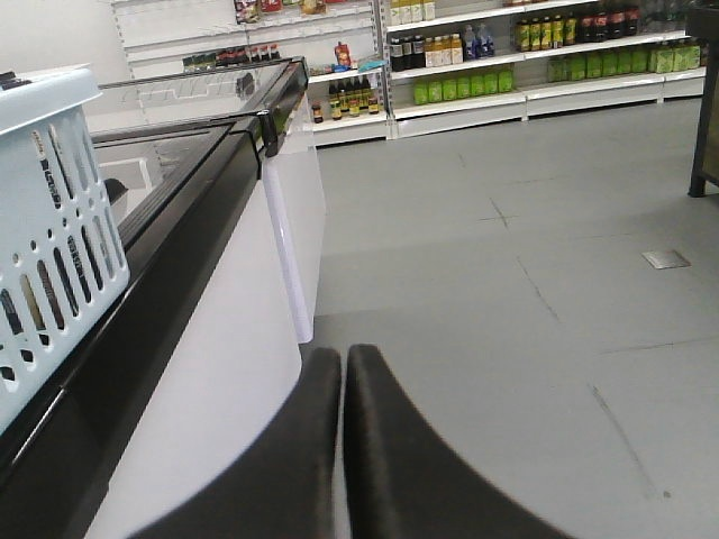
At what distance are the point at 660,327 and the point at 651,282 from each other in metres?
0.259

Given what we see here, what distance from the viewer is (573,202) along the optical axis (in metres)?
2.506

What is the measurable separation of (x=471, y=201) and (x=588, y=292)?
3.076 ft

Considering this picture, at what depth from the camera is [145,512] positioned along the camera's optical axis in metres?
0.421

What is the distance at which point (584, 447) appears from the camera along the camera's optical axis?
127.6cm

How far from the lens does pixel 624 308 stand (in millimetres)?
1736

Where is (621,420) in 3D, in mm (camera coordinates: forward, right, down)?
(1330, 653, 417)

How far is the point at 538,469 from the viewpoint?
1.238 meters

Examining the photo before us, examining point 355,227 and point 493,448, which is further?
point 355,227

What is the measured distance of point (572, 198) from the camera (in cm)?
256.2

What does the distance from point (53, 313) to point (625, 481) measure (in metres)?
1.232

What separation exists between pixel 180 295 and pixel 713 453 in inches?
48.99

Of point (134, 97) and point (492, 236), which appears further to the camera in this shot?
point (492, 236)

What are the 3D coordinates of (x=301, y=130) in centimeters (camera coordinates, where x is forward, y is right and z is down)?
(145.2, -11.8, -29.9)

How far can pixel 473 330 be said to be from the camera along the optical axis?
1.742 metres

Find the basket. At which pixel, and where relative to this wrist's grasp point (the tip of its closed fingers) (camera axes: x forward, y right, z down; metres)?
(51,225), offset (0.200, -0.169, -0.041)

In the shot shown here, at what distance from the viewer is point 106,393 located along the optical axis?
361 mm

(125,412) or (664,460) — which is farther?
(664,460)
